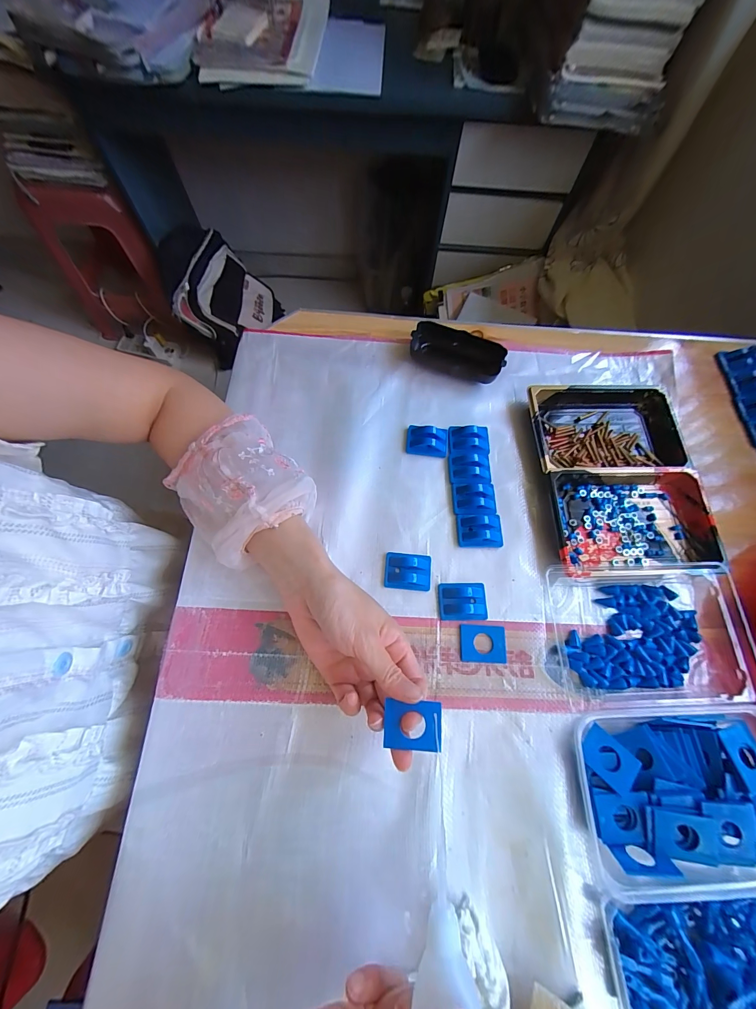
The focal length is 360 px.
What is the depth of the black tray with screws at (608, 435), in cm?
39.8
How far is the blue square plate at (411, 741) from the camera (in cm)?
25.5
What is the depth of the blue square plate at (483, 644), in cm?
32.8
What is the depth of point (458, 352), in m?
0.411
